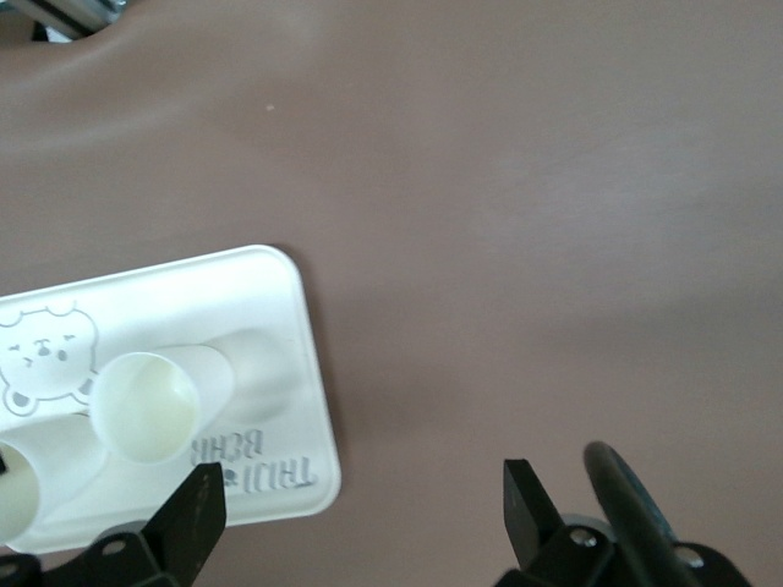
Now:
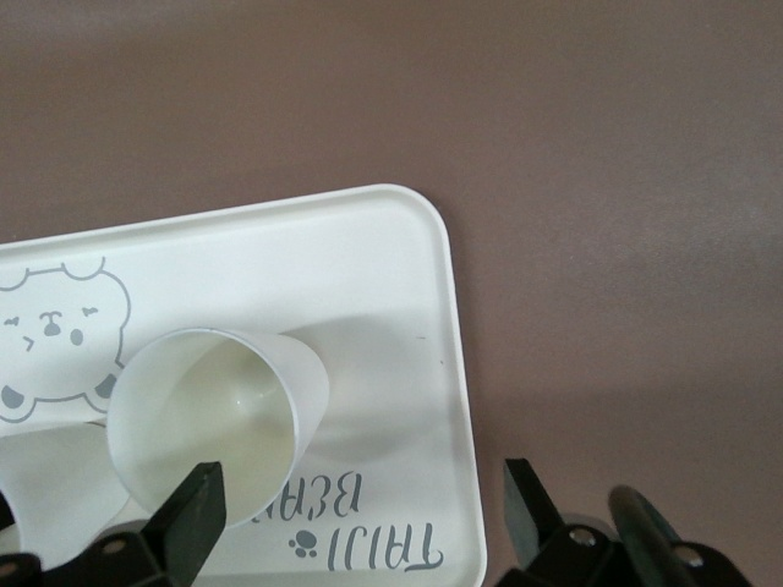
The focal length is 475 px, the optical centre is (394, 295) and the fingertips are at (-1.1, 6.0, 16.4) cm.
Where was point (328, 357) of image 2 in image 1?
[231, 357]
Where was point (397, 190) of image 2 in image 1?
[263, 248]
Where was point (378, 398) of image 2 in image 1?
[266, 381]
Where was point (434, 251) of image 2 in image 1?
[292, 285]
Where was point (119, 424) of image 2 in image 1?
[98, 415]
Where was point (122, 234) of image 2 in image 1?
[86, 284]
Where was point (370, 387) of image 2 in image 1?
[260, 374]
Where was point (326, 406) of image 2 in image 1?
[232, 389]
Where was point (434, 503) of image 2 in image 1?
[307, 444]
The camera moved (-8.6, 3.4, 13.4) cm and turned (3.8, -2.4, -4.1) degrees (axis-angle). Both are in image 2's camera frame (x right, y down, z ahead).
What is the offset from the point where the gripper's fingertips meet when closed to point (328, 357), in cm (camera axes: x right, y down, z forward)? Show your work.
In image 1: (231, 357)
Lens distortion: small
Without the rotation = (231, 357) rotated by (-3.8, 2.4, 4.1) degrees = (246, 377)
Parallax in x = 246 − 328 = -82 px
Pixels from centre = 246 − 394 = -148 px
Depth = (focal length × move right − pixels from centre × move ahead) ÷ parallax = (475 × (-8.6) − (-148) × 13.4) ÷ (-82) = (-4085 − (-1983.2)) ÷ (-82) = -2101.8 ÷ (-82) = 25.6 cm
Right of the camera = (x − centre x) × depth ÷ focal length = (328 − 394) × 25.6 ÷ 475 = -3.6 cm
Down from the camera = (y − centre y) × depth ÷ focal length = (357 − 295) × 25.6 ÷ 475 = 3.3 cm
Offset = (right, down, depth) − fingertips = (-3.6, 3.3, 25.6) − (-1.1, 6.0, 16.4) = (-2.5, -2.7, 9.2) cm
Would the fingertips close on that exact spot? no
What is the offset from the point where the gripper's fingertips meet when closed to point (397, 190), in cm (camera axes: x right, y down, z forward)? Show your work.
In image 1: (263, 248)
Lens distortion: small
Without the rotation = (263, 248) rotated by (-3.8, 2.4, 4.1) degrees = (287, 272)
Parallax in x = 287 − 397 = -110 px
Pixels from centre = 287 − 394 = -107 px
Depth = (focal length × move right − pixels from centre × move ahead) ÷ parallax = (475 × (-8.6) − (-107) × 13.4) ÷ (-110) = (-4085 − (-1433.8)) ÷ (-110) = -2651.2 ÷ (-110) = 24.1 cm
Right of the camera = (x − centre x) × depth ÷ focal length = (397 − 394) × 24.1 ÷ 475 = 0.2 cm
Down from the camera = (y − centre y) × depth ÷ focal length = (190 − 295) × 24.1 ÷ 475 = -5.3 cm
Offset = (right, down, depth) − fingertips = (0.2, -5.3, 24.1) − (-1.1, 6.0, 16.4) = (1.3, -11.3, 7.7) cm
Would the fingertips close on that exact spot? no
